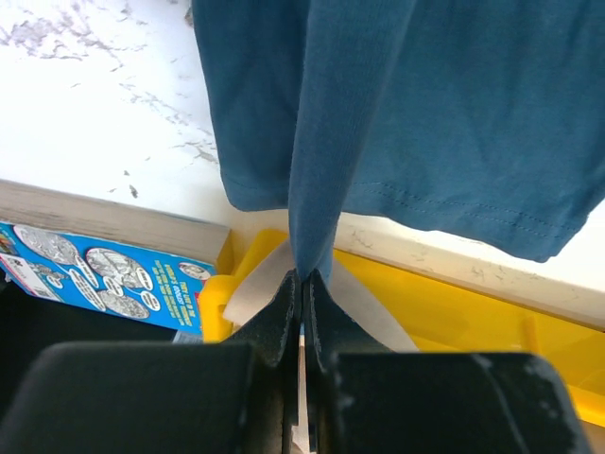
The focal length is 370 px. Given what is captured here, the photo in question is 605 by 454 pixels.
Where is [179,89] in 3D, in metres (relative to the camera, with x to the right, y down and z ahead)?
(-0.062, -0.067, 0.177)

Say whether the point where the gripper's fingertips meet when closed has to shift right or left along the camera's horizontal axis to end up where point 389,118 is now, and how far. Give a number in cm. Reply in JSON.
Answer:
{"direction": "right", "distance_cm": 3.9}

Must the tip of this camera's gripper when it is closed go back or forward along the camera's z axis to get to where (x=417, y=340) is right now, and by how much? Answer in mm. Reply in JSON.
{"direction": "forward", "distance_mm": 38}

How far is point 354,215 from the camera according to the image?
216 mm

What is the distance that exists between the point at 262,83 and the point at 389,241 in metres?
0.118

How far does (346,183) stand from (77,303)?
31.4cm

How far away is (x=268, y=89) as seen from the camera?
0.165 meters

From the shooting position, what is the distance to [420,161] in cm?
17.8

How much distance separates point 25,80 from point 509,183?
251 millimetres

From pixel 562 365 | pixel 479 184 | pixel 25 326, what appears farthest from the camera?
pixel 25 326

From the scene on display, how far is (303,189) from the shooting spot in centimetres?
12.1

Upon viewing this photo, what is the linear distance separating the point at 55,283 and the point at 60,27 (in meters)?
0.218

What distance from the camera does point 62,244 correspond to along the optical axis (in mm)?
257

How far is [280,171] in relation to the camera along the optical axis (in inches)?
7.47

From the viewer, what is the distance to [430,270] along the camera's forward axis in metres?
0.238

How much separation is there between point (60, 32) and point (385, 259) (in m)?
0.209

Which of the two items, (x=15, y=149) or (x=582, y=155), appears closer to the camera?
(x=582, y=155)

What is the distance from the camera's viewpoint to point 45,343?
32.9 cm

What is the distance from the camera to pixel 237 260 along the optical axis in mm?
258

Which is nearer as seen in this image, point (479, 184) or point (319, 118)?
point (319, 118)

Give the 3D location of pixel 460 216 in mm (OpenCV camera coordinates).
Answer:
(80, -7, 194)

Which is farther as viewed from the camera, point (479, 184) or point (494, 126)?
point (479, 184)

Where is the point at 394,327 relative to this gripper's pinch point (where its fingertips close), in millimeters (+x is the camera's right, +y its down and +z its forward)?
(44, 29, 30)

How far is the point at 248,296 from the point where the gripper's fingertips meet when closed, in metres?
0.043

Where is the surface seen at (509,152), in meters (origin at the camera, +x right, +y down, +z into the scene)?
(0.091, -0.034, 0.165)

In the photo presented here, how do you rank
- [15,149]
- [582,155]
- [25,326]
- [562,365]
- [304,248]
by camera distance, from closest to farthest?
[304,248] → [582,155] → [562,365] → [15,149] → [25,326]

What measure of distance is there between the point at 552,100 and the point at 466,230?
7.7cm
